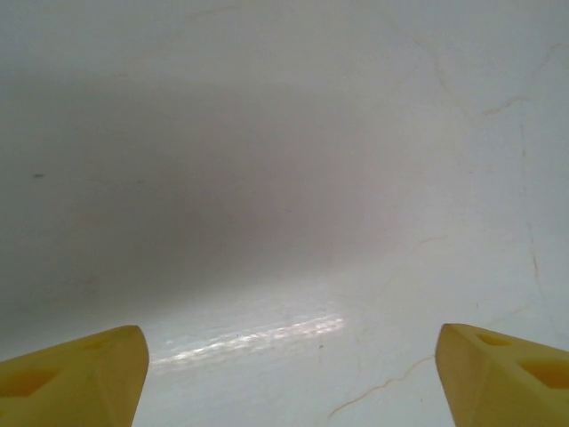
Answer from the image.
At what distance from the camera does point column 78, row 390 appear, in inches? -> 2.6 in or so.
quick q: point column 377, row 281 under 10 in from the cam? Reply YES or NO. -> YES
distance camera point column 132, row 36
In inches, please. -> About 5.2 in from the camera.
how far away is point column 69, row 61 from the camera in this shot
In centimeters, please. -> Depth: 12.3 cm.
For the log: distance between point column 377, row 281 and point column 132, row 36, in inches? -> The distance is about 6.1 in.
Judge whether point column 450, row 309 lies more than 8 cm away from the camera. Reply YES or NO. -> YES
